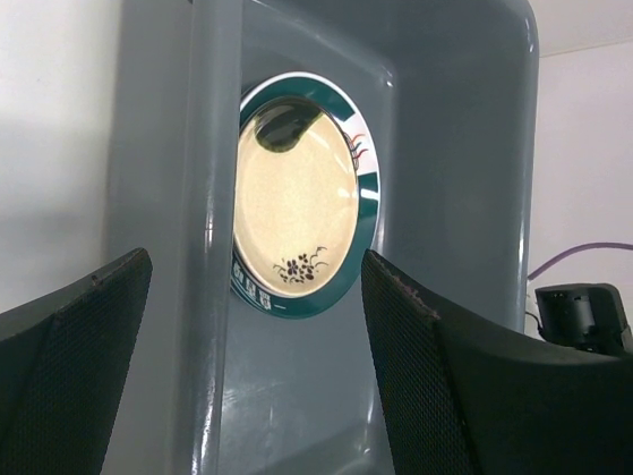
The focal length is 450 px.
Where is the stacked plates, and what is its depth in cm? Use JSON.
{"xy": [293, 197], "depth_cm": 35.2}
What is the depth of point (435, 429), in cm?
8.1
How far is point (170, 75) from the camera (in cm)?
19.5
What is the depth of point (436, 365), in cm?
8.1
